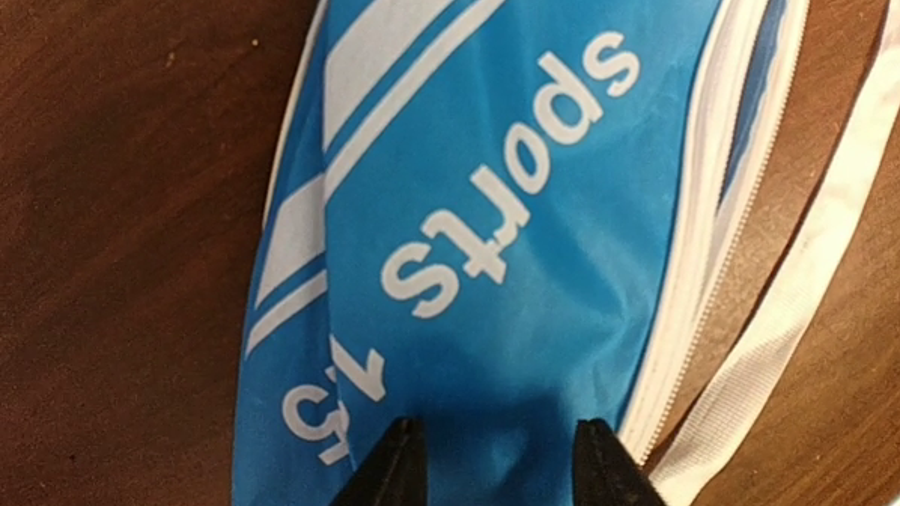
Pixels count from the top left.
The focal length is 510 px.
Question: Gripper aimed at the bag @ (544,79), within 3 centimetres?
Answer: no

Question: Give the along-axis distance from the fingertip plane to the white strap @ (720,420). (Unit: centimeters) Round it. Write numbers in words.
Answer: three centimetres

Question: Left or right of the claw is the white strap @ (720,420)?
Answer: right

